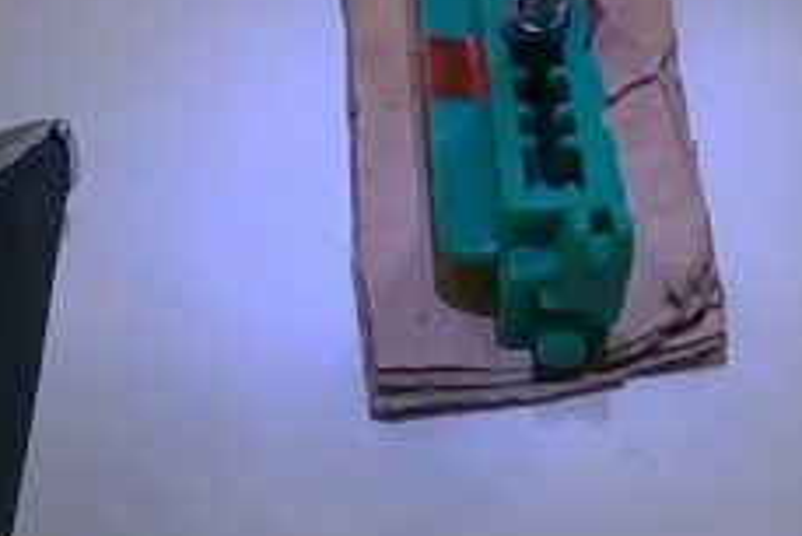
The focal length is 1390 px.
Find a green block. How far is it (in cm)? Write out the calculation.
Position in the image: (523, 162)
Edge pixels: (427, 120), (602, 83)
Size in pixels = sqrt((602 - 427)^2 + (120 - 83)^2) = 179 px
Actual size: about 1.3 cm
Depth = focal length * actual size / size in pixels = 1390 * 1.3 / 179 = 10.1 cm
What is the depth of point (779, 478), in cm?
9.4
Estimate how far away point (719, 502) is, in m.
0.093
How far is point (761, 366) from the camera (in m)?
0.100
